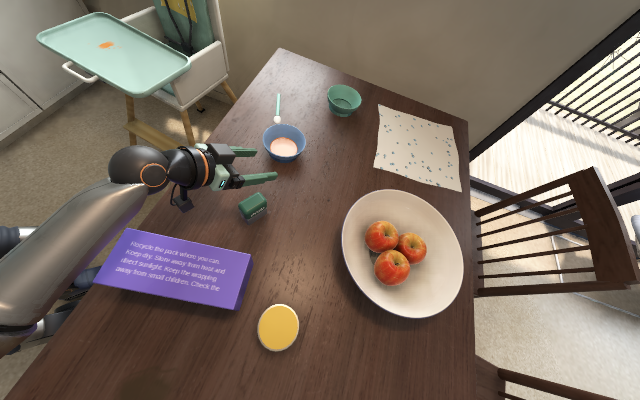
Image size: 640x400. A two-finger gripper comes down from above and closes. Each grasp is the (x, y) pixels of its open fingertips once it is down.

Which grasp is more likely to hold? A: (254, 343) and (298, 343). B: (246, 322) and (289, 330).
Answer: A

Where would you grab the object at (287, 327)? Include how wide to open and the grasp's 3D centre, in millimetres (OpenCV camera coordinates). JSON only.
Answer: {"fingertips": [[274, 352], [280, 302]], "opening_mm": 90, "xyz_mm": [-88, 260, 468]}

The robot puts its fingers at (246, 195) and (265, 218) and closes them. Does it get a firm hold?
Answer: Yes

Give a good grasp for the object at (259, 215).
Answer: [[242, 198], [261, 220]]

